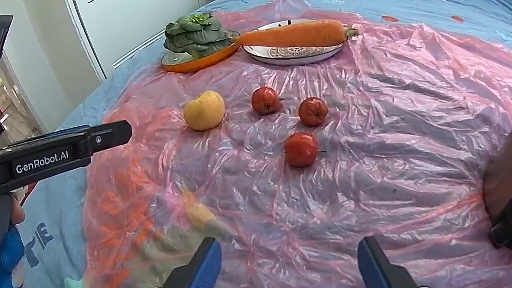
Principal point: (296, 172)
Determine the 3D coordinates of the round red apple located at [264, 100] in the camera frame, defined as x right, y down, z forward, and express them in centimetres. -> (-2.9, -8.5, 30.5)
